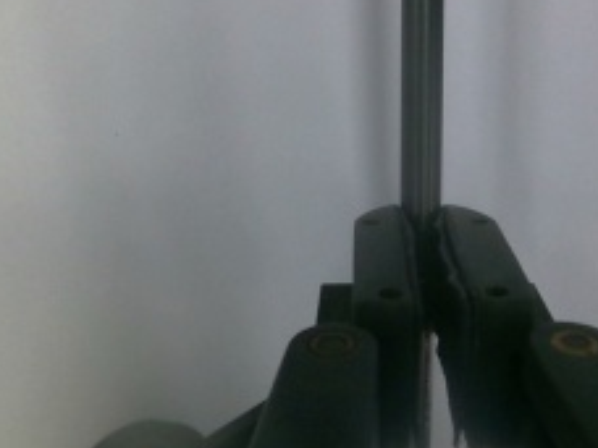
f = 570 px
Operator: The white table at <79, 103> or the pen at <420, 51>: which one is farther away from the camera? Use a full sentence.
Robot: Between the white table at <79, 103> and the pen at <420, 51>, the object deeper in the scene is the white table.
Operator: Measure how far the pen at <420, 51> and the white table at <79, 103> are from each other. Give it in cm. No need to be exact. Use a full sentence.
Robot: The white table at <79, 103> lies at a distance from the pen at <420, 51> of about 9 cm.
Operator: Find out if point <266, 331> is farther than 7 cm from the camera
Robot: yes
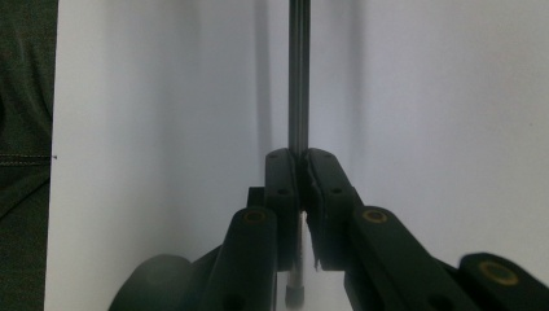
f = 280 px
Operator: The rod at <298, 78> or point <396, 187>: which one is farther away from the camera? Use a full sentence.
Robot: Between the rod at <298, 78> and point <396, 187>, the object deeper in the scene is point <396, 187>.
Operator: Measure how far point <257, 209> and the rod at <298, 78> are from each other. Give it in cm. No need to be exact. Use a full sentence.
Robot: The rod at <298, 78> lies at a distance from point <257, 209> of about 4 cm.
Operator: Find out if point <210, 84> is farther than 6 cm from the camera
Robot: yes
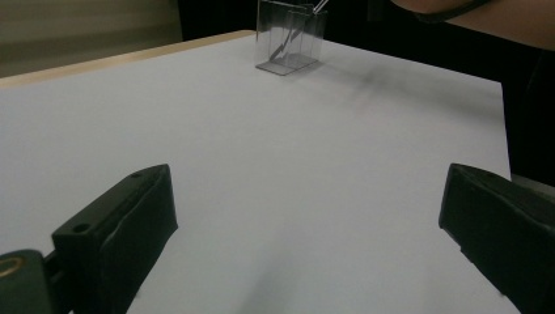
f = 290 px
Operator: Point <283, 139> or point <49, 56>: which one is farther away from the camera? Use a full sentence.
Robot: Between point <283, 139> and point <49, 56>, the object deeper in the scene is point <49, 56>.
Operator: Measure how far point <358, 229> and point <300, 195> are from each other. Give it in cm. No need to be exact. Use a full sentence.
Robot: Point <300, 195> lies at a distance from point <358, 229> of about 5 cm.
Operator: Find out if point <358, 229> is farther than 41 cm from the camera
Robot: no
